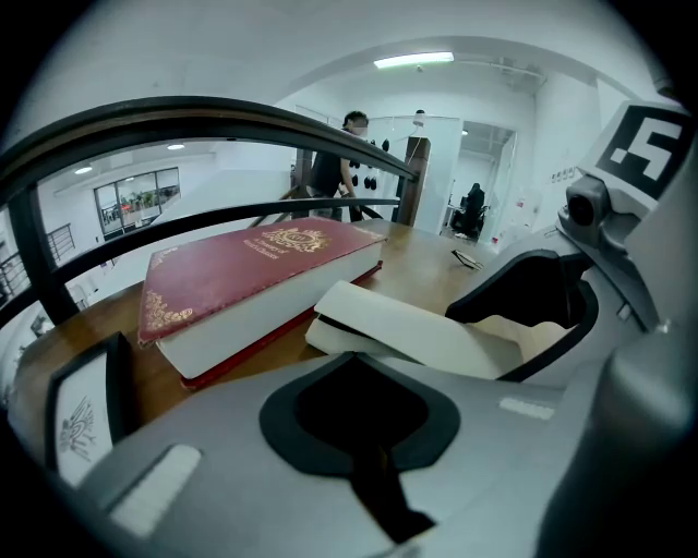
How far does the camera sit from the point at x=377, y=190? approximately 323.9 cm
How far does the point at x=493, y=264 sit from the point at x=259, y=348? approximately 20.5 cm
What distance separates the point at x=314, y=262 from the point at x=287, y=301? approximately 4.3 cm
